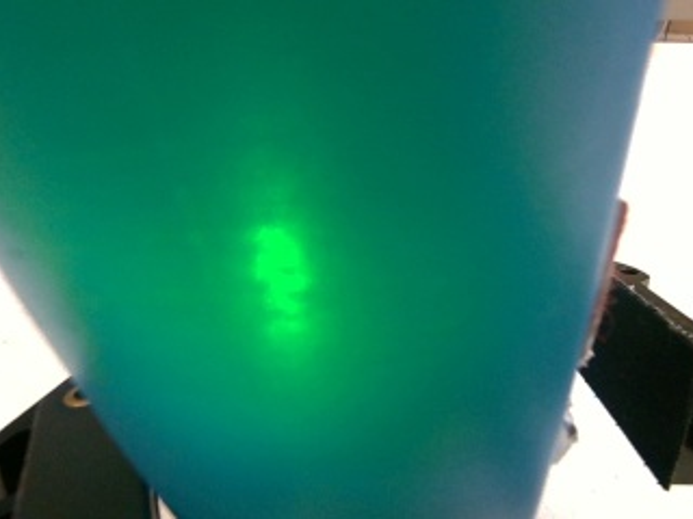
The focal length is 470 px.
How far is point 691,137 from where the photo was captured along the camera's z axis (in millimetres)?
235

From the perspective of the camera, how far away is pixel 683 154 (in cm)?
22.5

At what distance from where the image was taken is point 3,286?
224 millimetres

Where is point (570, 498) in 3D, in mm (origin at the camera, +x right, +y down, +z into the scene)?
(60, 64, 122)

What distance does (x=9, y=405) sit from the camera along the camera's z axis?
17.3 centimetres

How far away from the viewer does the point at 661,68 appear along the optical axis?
0.30m

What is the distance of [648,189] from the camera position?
209 millimetres

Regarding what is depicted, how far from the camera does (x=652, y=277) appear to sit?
172 millimetres

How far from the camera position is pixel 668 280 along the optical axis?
0.17 metres

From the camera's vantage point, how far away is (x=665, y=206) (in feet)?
0.65

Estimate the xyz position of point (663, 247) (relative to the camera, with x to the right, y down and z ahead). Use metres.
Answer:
(0.128, -0.005, 0.182)
